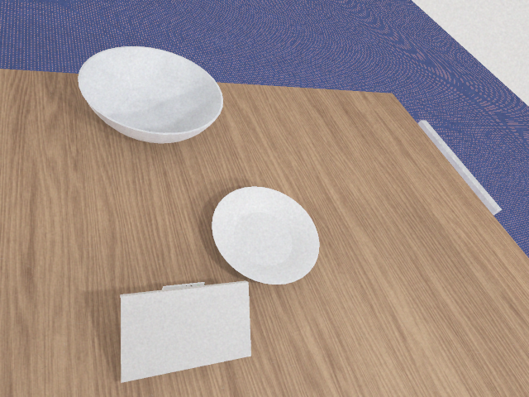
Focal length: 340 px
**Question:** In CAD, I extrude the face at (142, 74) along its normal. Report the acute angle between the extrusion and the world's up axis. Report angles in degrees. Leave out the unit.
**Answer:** 49

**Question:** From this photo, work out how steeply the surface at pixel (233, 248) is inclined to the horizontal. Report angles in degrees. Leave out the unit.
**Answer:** 29

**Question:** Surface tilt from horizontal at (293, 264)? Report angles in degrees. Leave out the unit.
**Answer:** 30

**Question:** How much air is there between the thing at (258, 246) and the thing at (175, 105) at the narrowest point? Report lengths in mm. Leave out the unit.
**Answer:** 93

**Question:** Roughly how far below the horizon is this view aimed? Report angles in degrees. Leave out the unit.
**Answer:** 48

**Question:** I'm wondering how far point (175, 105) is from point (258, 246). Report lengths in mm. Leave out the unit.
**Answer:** 273

